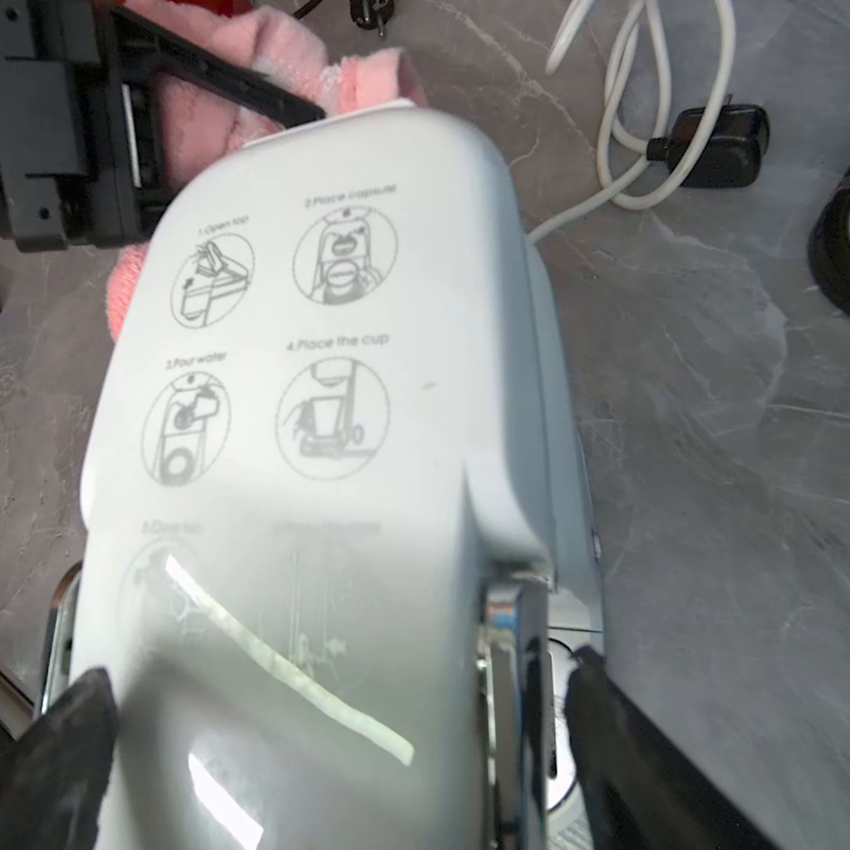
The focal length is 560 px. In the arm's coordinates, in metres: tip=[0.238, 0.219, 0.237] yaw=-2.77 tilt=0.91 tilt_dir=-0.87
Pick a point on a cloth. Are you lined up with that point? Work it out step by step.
Cloth: pixel (357, 75)
Where the gripper would land if it went straight down: (346, 699)
Offset right in the picture ≈ -0.011 m
Offset up in the picture ≈ 0.177 m
Picture right, in the arm's axes = (cos(yaw), sin(yaw)) = (cos(-2.77), sin(-2.77)) = (-0.932, -0.363)
Picture up, in the arm's axes = (-sin(yaw), cos(yaw)) = (0.363, -0.932)
Move = offset right × picture right + offset up × picture up = -0.011 × (-0.932, -0.363) + 0.177 × (0.363, -0.932) = (0.075, -0.161) m
Goal = tip + move = (0.238, 0.219) + (0.075, -0.161) = (0.313, 0.058) m
Length of the move = √(0.075² + (-0.161)²) = 0.178 m
Lined up (within 0.02 m)? 0.178 ≥ 0.02, so no
